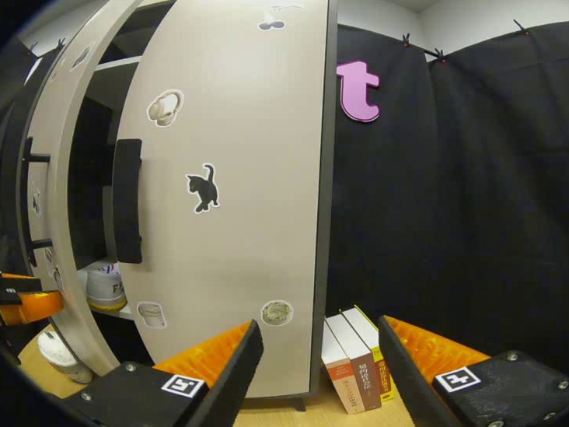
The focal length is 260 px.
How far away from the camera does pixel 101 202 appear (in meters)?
0.477

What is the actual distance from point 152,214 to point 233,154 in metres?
0.139

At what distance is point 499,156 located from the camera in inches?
24.89

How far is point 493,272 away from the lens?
2.067ft

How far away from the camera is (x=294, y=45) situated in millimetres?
303

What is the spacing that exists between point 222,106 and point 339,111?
2.092ft

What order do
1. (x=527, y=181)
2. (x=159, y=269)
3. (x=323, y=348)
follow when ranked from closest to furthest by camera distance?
1. (x=159, y=269)
2. (x=323, y=348)
3. (x=527, y=181)

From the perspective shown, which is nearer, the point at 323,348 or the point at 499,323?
the point at 323,348

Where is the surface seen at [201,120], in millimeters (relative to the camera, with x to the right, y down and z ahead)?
(-112, -135, 292)

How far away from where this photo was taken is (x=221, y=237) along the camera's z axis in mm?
318

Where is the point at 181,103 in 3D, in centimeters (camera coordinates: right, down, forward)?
(-14.3, -16.4, 28.3)

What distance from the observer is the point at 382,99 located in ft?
2.733

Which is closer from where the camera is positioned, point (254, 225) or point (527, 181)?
point (254, 225)

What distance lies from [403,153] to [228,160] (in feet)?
2.555

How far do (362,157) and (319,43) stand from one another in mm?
576

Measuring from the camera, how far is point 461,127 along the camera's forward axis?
781 millimetres

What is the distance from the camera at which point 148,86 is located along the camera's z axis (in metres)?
0.268

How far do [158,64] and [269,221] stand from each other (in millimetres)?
312

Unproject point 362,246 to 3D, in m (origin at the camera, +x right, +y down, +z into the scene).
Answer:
(0.277, 0.135, 0.851)

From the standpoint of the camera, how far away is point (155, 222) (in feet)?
0.971

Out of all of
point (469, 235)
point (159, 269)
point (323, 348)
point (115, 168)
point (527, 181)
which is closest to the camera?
point (115, 168)

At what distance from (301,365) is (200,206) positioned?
353 millimetres

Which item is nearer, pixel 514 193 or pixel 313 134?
pixel 313 134
